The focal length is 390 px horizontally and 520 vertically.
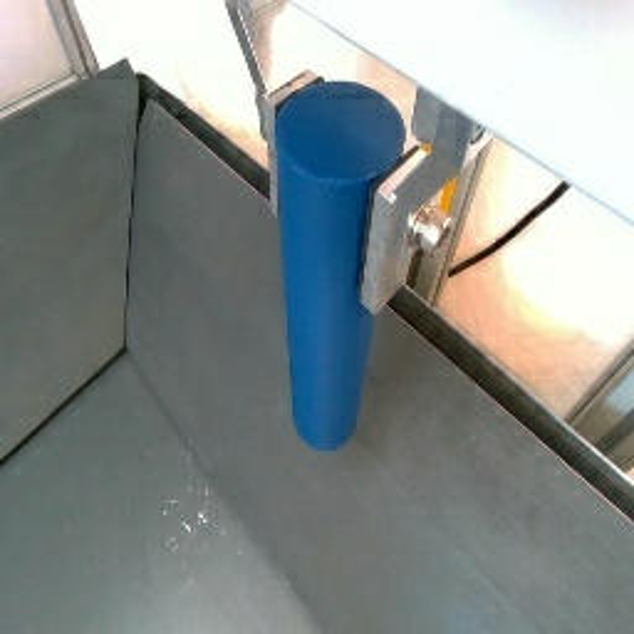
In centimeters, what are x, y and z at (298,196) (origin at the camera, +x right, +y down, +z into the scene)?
(-0.3, -2.9, 12.0)

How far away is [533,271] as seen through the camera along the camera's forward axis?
0.318 meters

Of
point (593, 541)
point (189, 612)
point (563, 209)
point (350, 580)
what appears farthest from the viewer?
point (189, 612)

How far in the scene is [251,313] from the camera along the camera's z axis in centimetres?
35.7

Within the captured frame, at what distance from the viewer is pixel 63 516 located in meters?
0.372

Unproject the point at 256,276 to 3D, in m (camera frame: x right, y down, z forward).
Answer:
(-0.048, -0.030, 0.354)

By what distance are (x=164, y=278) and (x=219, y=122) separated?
0.655 ft

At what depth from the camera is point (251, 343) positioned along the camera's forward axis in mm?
358

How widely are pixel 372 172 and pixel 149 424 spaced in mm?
378

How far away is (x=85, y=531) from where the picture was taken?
0.365 metres

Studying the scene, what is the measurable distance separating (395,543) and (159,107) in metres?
0.410

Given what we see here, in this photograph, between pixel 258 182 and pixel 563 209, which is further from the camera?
pixel 258 182

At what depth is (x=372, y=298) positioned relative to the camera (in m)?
0.132

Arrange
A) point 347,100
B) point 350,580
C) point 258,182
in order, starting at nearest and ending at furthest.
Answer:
point 347,100 → point 350,580 → point 258,182

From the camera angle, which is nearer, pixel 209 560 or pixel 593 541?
pixel 593 541

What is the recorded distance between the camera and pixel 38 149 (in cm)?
39.7

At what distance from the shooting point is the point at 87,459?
0.398 meters

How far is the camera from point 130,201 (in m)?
0.451

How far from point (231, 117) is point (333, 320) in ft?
1.367

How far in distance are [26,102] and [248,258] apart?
68.6cm

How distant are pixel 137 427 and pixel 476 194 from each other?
0.375 metres

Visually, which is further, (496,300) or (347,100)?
(496,300)

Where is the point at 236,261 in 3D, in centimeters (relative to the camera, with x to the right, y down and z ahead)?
(-6.9, -4.1, 36.6)
